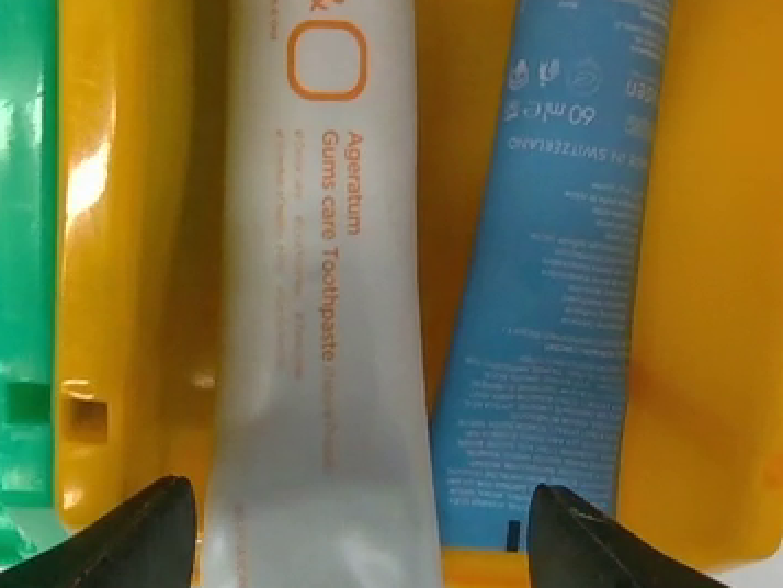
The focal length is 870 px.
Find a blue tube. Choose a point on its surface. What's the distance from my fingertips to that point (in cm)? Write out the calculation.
Where the fingertips would meet: at (357, 503), depth ≈ 14.9 cm
Blue tube: at (534, 398), depth ≈ 17.0 cm
Ahead = object depth - fingertip depth = 17.0 - 14.9 = 2.1 cm
Right of the fingertips ≈ 3.4 cm
Down from the fingertips ≈ -1.8 cm
Distance = √(ahead² + right² + down²) = √(2.1² + 3.4² + (-1.8)²) = 4.4 cm
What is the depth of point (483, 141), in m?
0.192
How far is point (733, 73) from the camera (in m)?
0.144
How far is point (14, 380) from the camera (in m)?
0.126
